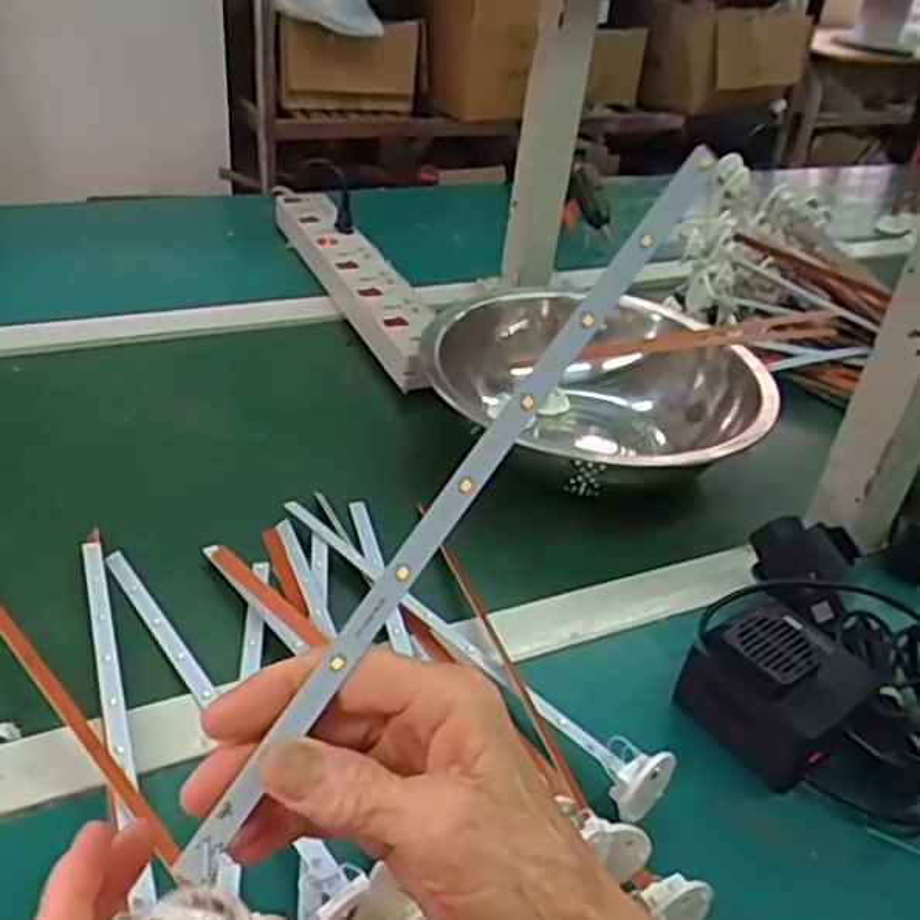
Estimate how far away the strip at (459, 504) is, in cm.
27.7
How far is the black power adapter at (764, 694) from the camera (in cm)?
47.0
